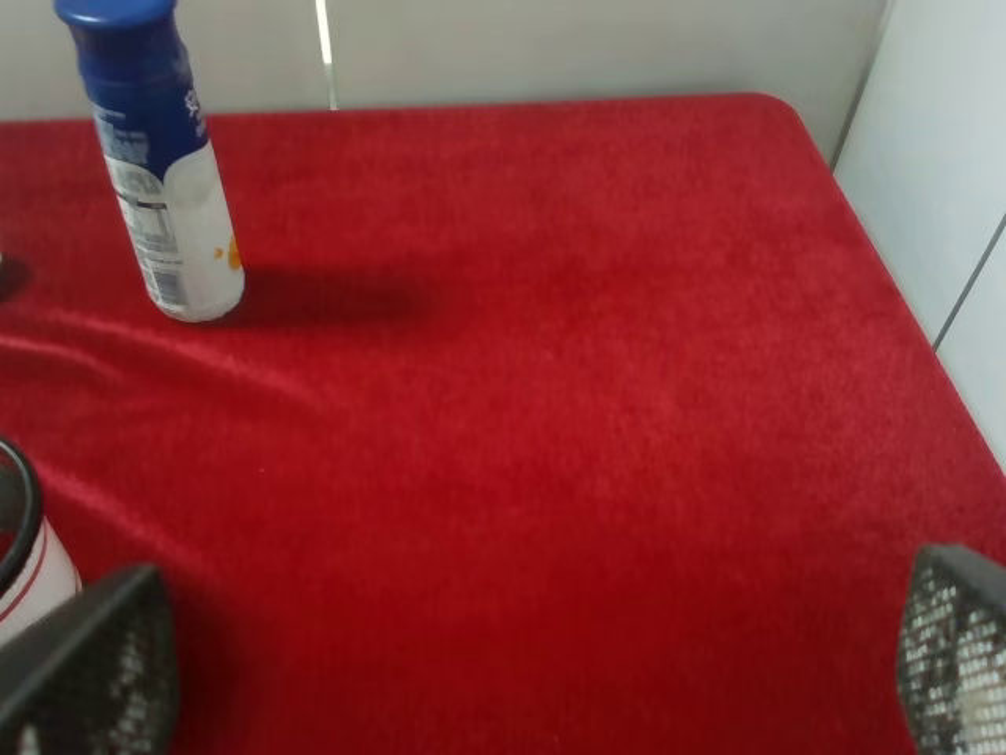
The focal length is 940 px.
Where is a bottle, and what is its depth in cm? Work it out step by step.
Location: (131, 51)
Edges: (108, 168), (207, 136)
Apparent size = √((207 - 108)² + (168 - 136)²) = 104 px
Real size ≈ 4.7 cm
Depth = focal length × real size / apparent size = 940 × 4.7 / 104 = 42.5 cm
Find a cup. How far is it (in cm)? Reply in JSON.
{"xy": [40, 578], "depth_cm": 33.1}
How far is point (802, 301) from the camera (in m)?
0.548
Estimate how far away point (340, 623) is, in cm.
40.5
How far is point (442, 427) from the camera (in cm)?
47.7
